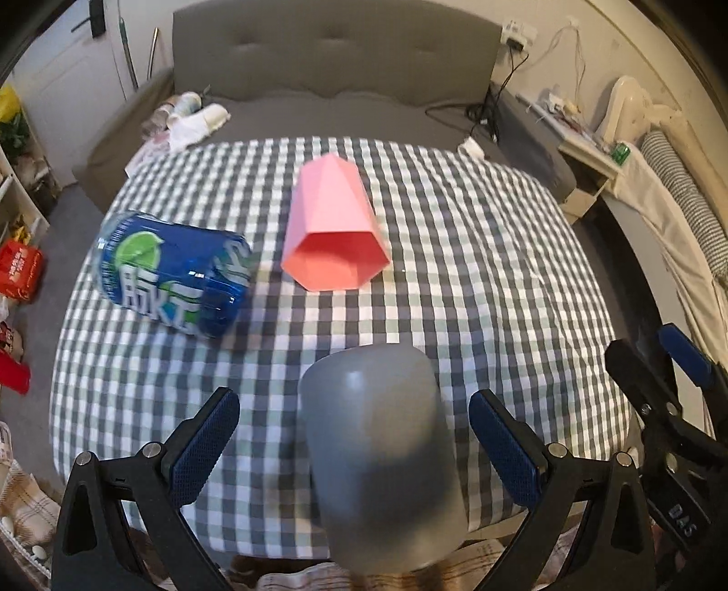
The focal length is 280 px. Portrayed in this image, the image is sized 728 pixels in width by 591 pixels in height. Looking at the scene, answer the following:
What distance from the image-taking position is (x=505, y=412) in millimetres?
87

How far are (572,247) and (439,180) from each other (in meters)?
0.195

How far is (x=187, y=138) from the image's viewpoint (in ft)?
1.872

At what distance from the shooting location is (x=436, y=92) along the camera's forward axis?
0.747 m

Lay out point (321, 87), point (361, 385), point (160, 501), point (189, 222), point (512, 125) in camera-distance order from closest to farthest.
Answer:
1. point (160, 501)
2. point (361, 385)
3. point (189, 222)
4. point (512, 125)
5. point (321, 87)

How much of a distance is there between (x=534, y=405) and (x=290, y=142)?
364mm

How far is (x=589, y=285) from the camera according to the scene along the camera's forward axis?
247 mm

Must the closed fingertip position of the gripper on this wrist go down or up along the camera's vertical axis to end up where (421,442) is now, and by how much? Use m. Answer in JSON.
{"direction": "down", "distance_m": 0.018}

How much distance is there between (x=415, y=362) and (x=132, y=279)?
16.3cm

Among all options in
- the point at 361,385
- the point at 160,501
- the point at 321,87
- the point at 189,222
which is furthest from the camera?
the point at 321,87

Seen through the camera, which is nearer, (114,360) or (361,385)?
(361,385)

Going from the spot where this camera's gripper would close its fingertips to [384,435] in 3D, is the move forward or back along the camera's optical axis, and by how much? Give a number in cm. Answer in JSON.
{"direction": "back", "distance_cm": 2.9}

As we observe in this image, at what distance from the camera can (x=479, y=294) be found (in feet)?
0.689

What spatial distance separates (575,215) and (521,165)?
26.50 inches

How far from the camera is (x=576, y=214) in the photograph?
1004mm

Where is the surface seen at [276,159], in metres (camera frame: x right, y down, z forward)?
(-0.083, -0.166, 0.265)

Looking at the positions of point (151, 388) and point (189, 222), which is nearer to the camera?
point (151, 388)

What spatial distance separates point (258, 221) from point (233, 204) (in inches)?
1.44

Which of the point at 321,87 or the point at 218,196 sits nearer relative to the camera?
the point at 218,196

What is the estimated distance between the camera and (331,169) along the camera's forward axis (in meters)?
0.184

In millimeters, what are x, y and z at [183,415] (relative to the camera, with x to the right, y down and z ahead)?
(-112, 69, 151)

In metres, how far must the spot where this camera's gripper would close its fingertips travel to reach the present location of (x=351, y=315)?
0.073

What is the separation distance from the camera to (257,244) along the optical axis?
214mm

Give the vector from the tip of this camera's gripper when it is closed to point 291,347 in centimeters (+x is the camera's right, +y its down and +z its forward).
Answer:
(-4.1, -1.1, 5.1)

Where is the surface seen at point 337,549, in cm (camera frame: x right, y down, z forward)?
(-0.7, 10.3, 8.9)

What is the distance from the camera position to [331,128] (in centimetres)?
65.1

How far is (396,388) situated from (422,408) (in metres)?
0.014
